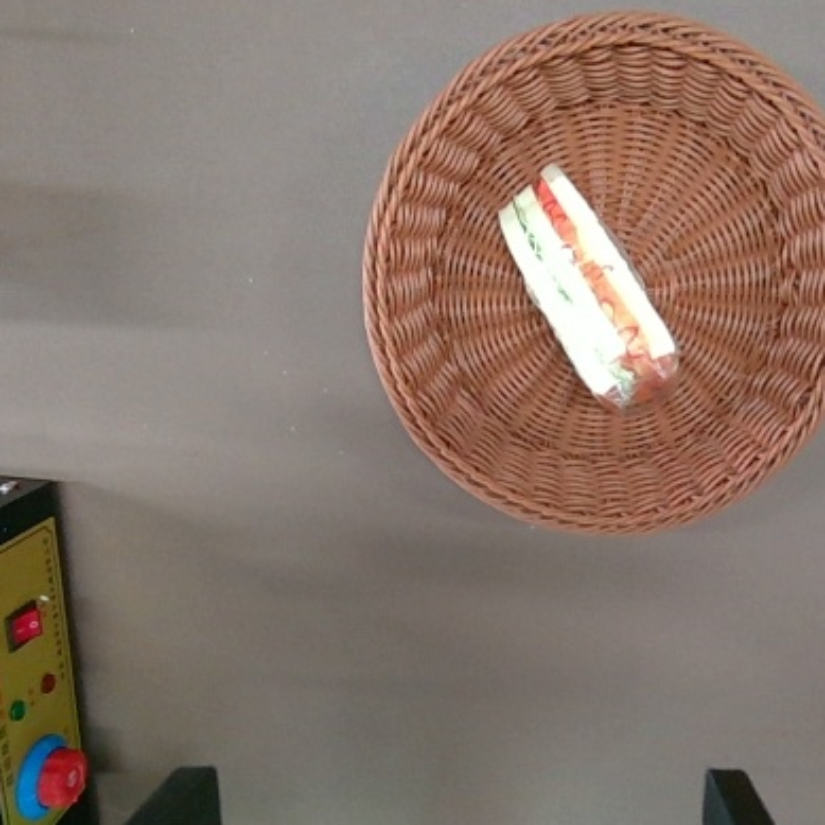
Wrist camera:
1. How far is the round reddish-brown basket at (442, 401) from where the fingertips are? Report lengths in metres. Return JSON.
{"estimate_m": 0.382}
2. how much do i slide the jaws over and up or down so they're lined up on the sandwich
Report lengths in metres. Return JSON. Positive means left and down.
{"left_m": -0.045, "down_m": -0.124}
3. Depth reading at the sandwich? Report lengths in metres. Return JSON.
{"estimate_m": 0.435}
